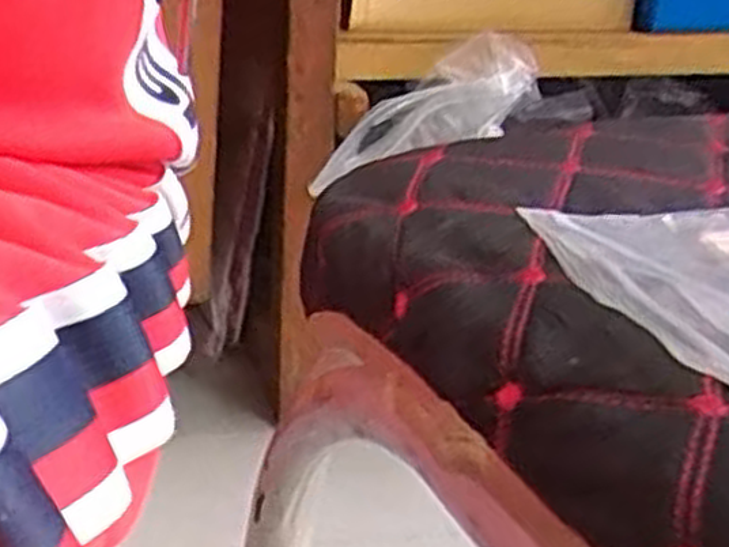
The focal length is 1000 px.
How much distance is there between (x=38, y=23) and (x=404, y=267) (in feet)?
0.363

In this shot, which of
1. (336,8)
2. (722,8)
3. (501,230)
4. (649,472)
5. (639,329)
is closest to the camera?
(649,472)

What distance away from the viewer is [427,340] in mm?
252

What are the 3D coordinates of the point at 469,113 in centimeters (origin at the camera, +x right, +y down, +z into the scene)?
(8.7, -13.6, 89.0)

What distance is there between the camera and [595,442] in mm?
211

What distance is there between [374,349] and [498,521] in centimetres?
6.1

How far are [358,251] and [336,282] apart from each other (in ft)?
0.045

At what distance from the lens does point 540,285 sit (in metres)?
0.249

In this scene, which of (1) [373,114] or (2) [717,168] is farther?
(1) [373,114]

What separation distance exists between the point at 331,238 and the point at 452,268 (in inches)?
2.03

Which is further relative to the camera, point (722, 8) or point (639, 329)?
point (722, 8)

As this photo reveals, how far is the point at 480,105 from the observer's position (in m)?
0.887

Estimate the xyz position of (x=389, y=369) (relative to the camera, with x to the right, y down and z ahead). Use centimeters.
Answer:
(0.6, 2.5, 26.7)

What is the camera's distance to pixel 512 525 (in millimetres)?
232

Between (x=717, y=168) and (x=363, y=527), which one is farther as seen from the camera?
(x=363, y=527)

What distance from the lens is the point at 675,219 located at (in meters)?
0.277

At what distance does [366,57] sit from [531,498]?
73.2 cm

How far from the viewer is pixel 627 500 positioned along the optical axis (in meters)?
0.202

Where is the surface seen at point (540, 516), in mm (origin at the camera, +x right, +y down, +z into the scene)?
(37, 52, 221)

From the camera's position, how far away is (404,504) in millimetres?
849

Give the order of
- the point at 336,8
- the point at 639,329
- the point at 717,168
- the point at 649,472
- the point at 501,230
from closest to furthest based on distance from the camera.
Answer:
the point at 649,472 < the point at 639,329 < the point at 501,230 < the point at 717,168 < the point at 336,8

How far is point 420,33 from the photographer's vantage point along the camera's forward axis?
3.080 ft

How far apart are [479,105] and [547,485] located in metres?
0.697
